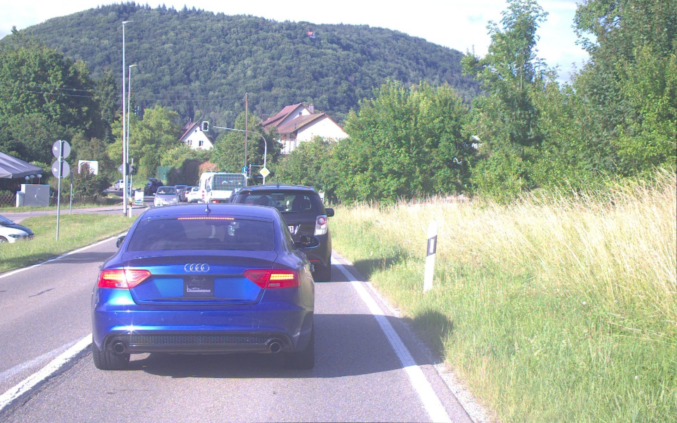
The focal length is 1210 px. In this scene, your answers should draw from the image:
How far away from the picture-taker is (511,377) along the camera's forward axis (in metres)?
8.95

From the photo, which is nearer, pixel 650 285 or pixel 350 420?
pixel 350 420

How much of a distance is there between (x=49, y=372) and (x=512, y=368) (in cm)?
378

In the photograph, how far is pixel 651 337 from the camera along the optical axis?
1062 cm

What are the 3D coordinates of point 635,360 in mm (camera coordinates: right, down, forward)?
(2327, 1186, 9383)

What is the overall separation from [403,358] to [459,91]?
61.0 m

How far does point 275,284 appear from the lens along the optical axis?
30.0 feet

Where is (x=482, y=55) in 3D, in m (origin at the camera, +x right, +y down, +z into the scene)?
(6.36, -6.57, 52.55)

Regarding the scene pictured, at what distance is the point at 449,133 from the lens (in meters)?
71.0

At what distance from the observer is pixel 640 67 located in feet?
70.4

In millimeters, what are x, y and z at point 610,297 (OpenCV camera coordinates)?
(2919, 955, 12865)

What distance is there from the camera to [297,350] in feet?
30.3

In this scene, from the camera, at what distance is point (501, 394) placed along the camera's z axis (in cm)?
875

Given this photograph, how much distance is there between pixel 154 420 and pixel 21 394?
1.41 metres

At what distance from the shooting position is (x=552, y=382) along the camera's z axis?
342 inches

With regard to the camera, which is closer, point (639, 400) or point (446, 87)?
point (639, 400)

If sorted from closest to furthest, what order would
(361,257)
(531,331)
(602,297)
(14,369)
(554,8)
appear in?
(14,369), (531,331), (602,297), (361,257), (554,8)

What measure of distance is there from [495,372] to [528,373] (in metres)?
0.30

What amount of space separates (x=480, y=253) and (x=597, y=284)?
6.83 meters

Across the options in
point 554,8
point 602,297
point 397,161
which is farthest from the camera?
point 397,161

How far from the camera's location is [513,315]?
12.1 m

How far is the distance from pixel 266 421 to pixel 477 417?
1493 mm

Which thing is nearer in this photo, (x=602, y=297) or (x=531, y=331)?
(x=531, y=331)
